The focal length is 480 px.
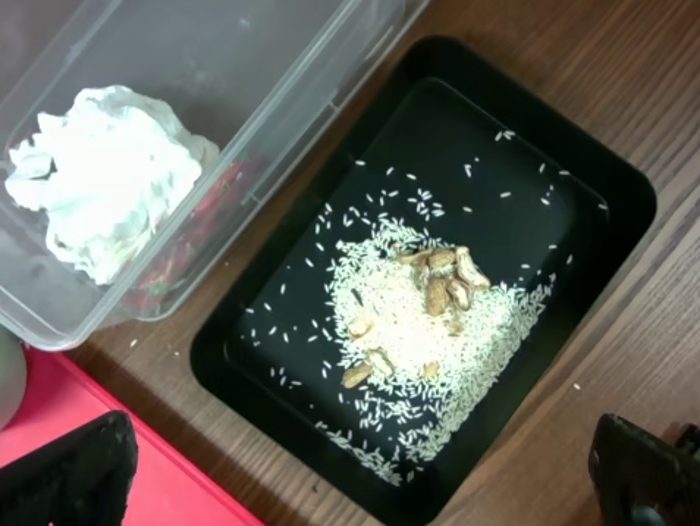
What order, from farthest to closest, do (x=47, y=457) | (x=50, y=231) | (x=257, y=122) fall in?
(x=50, y=231) → (x=257, y=122) → (x=47, y=457)

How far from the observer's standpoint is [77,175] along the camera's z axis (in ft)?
1.009

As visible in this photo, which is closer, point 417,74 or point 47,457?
point 47,457

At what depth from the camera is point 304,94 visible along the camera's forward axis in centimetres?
27.3

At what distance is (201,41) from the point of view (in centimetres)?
33.9

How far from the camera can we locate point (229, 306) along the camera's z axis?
12.41 inches

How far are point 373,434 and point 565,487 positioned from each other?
0.138 metres

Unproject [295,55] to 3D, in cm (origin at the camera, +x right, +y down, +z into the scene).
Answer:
(-3.8, -14.7, 33.7)

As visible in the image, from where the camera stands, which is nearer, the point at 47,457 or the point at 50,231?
the point at 47,457

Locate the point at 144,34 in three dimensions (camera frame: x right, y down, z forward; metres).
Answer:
(-0.146, -0.163, 0.342)

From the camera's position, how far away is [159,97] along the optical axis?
34.0 centimetres

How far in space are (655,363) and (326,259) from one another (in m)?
0.239

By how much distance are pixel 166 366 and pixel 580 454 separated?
29.5cm

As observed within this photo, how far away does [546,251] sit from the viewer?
32.4cm

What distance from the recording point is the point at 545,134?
30.9 centimetres

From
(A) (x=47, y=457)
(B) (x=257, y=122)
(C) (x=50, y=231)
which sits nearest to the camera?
(A) (x=47, y=457)

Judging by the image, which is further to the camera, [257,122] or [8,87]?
[8,87]

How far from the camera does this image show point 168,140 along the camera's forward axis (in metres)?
0.294

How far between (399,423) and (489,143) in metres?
0.204

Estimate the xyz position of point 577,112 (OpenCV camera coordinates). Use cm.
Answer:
(16.0, -10.6, 32.9)

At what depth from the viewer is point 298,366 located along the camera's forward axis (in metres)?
0.331

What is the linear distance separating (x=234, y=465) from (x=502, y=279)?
0.745 ft

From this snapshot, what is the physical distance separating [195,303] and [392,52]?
0.224 metres
